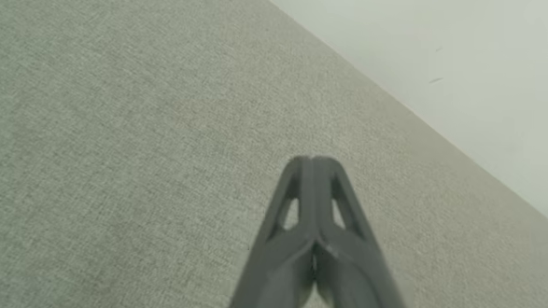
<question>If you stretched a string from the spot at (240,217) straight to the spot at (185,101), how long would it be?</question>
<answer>I get 7.7 cm.</answer>
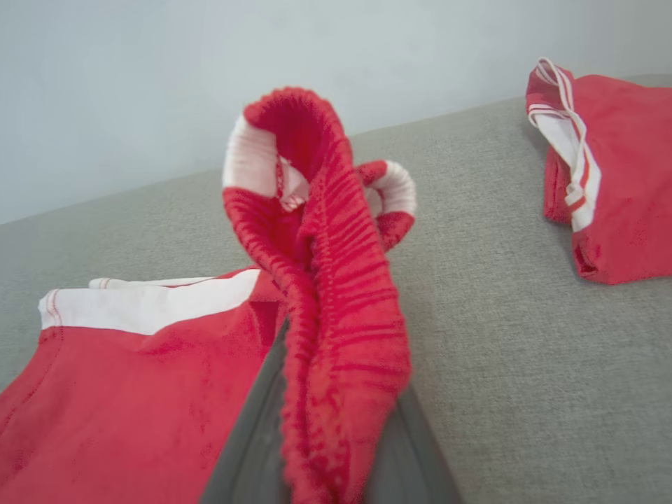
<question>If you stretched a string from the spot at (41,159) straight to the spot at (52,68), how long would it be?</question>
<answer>I get 17.8 cm.</answer>
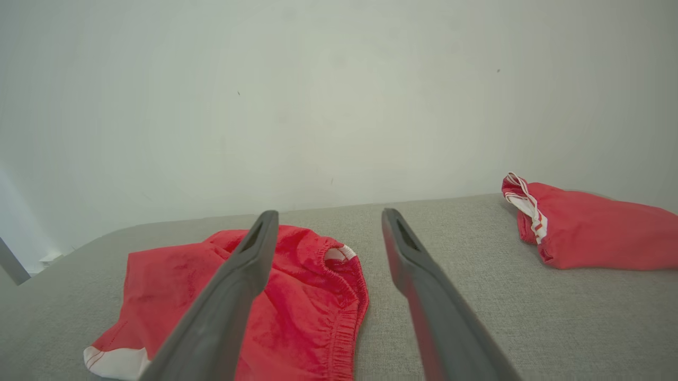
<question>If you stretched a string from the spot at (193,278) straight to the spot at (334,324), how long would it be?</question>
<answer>I get 14.8 cm.</answer>
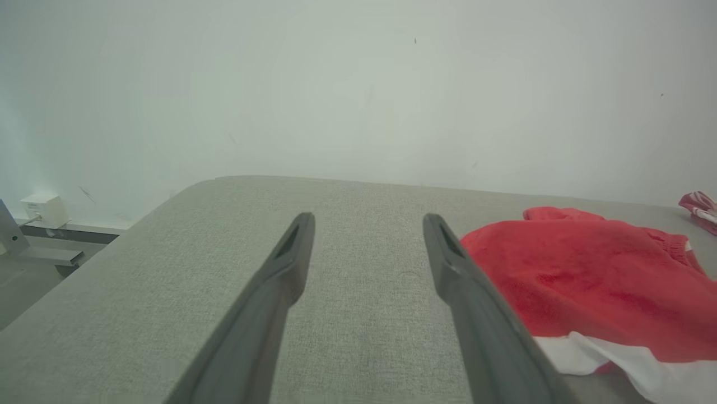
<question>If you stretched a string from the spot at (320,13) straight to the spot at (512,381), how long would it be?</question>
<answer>I get 65.6 cm.</answer>
